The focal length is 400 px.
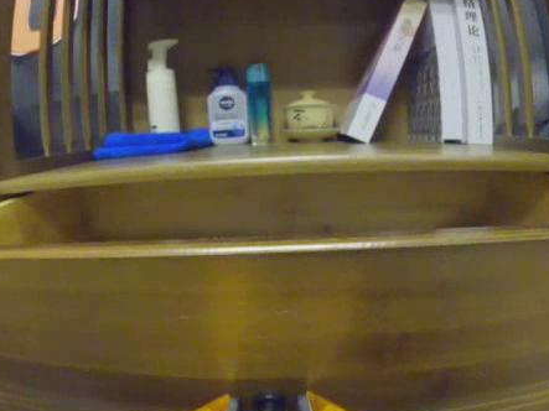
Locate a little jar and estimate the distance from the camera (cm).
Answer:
[310,115], 54.3 cm

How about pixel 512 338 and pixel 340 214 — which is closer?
pixel 512 338

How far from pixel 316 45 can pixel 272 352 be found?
583 mm

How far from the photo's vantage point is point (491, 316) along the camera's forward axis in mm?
129

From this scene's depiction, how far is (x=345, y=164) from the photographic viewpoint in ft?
0.979

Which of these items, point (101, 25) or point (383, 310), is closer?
point (383, 310)

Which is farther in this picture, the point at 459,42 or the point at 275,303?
the point at 459,42

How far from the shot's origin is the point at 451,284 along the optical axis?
0.127 m

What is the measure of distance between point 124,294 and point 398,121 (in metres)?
0.569

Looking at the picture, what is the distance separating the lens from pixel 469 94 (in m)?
0.430

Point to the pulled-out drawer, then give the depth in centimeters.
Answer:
(283,318), 13.1 centimeters

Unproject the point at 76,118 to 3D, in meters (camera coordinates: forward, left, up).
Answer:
(0.488, 0.270, 0.143)

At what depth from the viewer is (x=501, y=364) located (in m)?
0.134

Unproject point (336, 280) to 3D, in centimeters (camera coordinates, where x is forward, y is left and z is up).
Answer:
(12.8, -2.0, -2.8)

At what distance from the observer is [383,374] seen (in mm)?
135

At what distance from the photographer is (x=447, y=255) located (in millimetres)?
125

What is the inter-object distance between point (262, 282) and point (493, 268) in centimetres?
8.3

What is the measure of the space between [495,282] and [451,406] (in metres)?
0.069

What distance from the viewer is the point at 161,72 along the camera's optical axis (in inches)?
21.33
